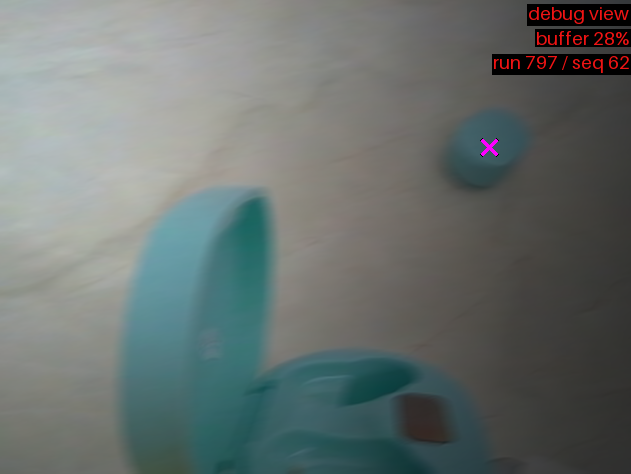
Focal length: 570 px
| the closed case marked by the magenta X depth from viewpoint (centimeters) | 34.7 |
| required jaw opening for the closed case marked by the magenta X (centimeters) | 4.0 |
